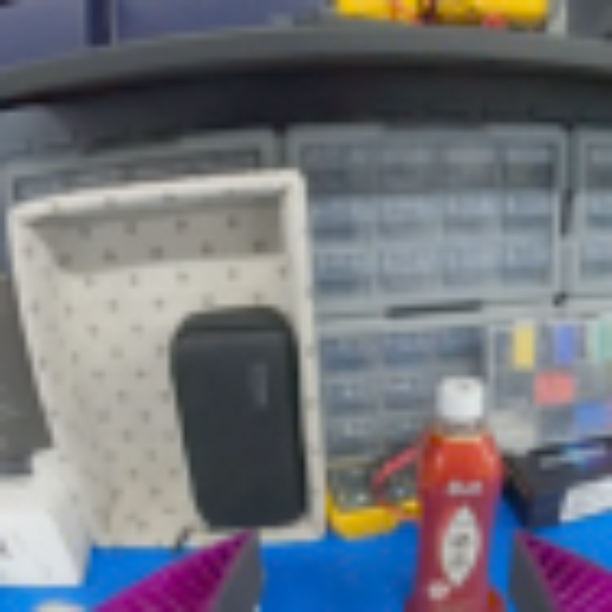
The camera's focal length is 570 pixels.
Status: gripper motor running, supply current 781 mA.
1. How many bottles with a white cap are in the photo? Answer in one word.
One
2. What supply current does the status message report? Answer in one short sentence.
The supply current is 781 mA.
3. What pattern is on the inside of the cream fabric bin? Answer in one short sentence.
It has a pattern of small dark spots.
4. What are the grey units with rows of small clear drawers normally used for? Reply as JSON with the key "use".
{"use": "storing and sorting small parts"}
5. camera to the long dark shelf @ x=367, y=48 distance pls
Approximately 357 mm.
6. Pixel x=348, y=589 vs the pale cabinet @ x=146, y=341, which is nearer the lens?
Pixel x=348, y=589 is the nearer one.
